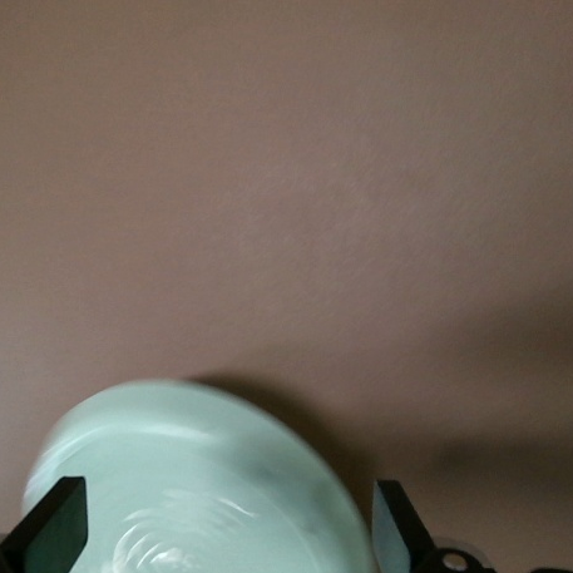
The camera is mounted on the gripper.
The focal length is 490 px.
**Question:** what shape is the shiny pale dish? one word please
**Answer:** round

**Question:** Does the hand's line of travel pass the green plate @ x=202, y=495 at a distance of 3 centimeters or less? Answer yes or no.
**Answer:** no

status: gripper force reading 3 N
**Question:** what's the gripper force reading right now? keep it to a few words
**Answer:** 3 N

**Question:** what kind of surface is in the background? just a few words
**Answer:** a plain brown surface

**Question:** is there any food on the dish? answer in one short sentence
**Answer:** no, there's no food on it.

